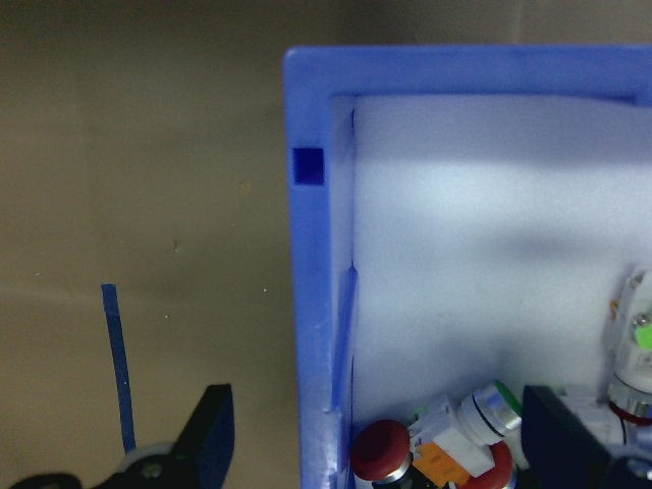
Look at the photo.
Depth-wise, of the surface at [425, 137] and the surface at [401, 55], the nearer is the surface at [401, 55].
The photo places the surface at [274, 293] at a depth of 0.30 meters.
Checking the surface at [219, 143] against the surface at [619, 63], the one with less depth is the surface at [619, 63].
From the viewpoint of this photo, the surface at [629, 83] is 0.11 meters away.
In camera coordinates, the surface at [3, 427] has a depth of 0.36 meters.
